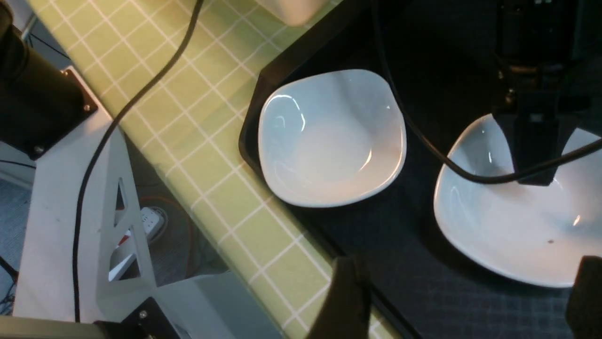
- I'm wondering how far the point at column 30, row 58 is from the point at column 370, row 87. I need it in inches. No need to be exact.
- It's about 13 inches.
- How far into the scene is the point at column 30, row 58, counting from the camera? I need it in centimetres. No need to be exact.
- The camera is 43 centimetres from the point at column 30, row 58.
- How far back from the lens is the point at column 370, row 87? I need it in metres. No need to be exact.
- 0.38 metres or so.
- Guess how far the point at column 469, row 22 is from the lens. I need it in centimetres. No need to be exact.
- Roughly 41 centimetres.
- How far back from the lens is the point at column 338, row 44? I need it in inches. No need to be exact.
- Estimated at 16 inches.
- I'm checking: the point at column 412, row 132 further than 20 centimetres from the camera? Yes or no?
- Yes
